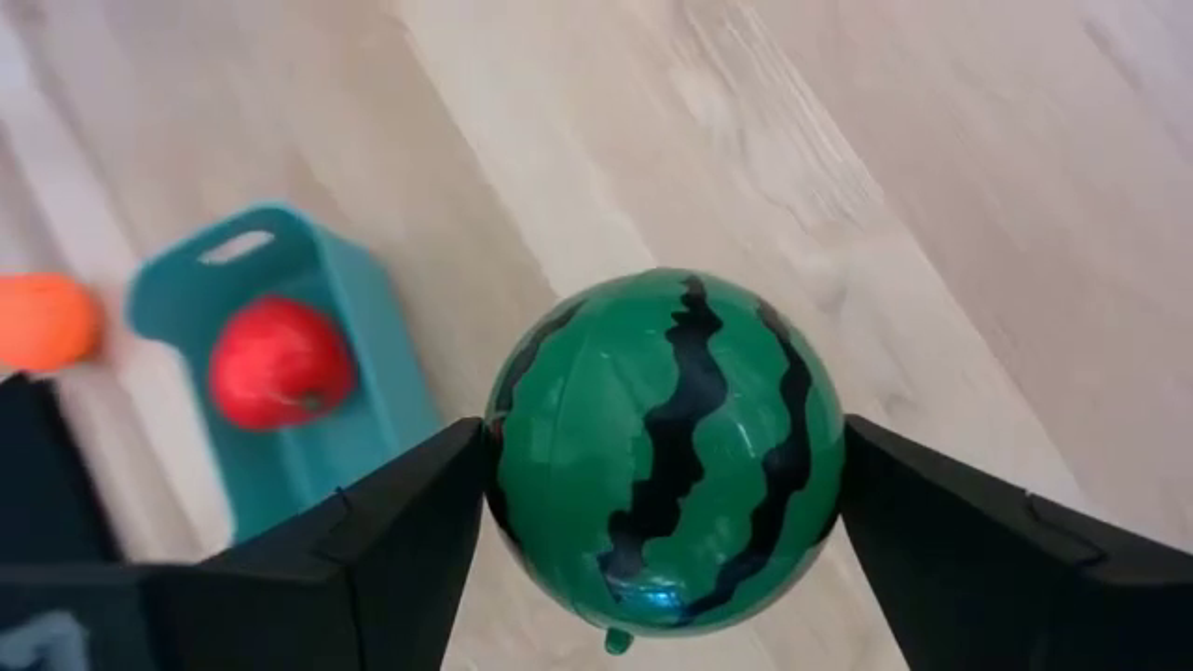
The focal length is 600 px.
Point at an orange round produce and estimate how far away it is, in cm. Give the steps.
Pixel: (47, 304)
Opposite edges: (50, 273), (50, 369)
Size in pixels = 369 − 273 = 96 px
True size ≈ 5.1 cm
Distance = focal length × true size / size in pixels = 600 × 5.1 / 96 = 31.9 cm
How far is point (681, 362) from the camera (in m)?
0.080
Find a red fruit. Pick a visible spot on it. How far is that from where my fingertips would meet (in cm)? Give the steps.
Where the fingertips would meet: pixel (657, 440), depth ≈ 10.9 cm
Red fruit: pixel (284, 371), depth ≈ 25.0 cm
Forward = object depth − fingertip depth = 25.0 − 10.9 = 14.1 cm
Right of the fingertips ≈ -14.2 cm
Down from the fingertips ≈ -0.4 cm
Straight-line distance = √(forward² + right² + down²) = √(14.1² + (-14.2)² + (-0.4)²) = 20.0 cm
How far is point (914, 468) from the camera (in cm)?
8.0
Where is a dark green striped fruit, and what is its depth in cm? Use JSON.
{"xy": [664, 410], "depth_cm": 7.8}
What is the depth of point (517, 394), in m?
0.088
